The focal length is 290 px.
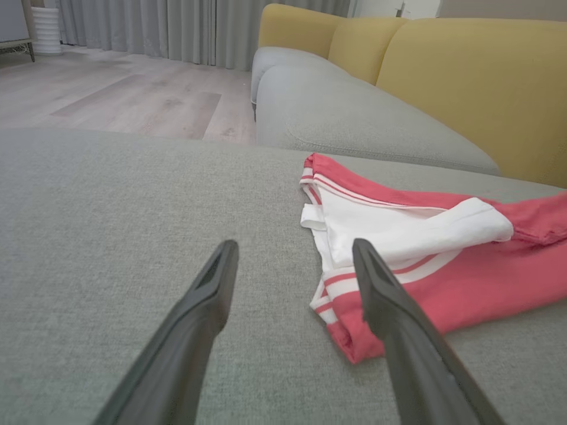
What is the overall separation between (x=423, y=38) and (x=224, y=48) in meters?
2.585

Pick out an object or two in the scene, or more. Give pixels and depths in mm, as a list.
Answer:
- floor [93, 101]: 1618 mm
- yellow backrest [506, 88]: 740 mm

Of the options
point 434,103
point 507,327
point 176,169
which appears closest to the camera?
point 507,327

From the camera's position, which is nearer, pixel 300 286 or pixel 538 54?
pixel 300 286

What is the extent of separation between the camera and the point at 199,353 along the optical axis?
0.071 m

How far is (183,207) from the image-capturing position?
240 mm

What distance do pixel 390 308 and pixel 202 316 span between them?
0.050m

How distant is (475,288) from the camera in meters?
0.194

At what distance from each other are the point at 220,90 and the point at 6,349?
2.445 metres

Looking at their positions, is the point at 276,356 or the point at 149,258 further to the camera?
the point at 149,258

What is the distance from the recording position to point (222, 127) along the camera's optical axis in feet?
5.203

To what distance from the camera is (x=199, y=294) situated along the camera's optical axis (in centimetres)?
8.0

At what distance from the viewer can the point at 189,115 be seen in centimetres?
165.2

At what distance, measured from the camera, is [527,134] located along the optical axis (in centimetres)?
67.0

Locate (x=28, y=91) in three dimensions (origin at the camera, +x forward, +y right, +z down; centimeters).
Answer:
(160.8, -141.5, -67.2)

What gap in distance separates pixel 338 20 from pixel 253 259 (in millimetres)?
2760

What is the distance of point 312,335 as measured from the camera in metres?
0.160

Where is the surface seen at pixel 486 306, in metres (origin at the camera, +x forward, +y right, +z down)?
(0.182, 0.135, 0.062)
